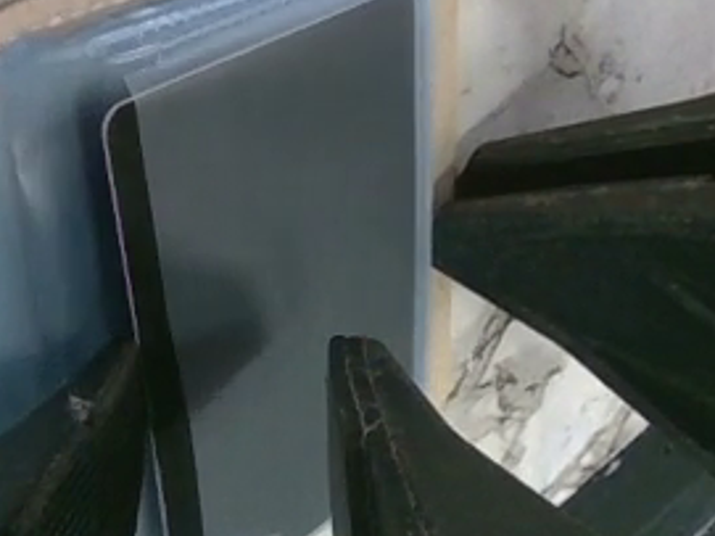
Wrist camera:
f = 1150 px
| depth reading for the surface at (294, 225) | 16.1 cm |
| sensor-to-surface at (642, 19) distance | 22.9 cm |
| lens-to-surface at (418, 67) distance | 16.8 cm |
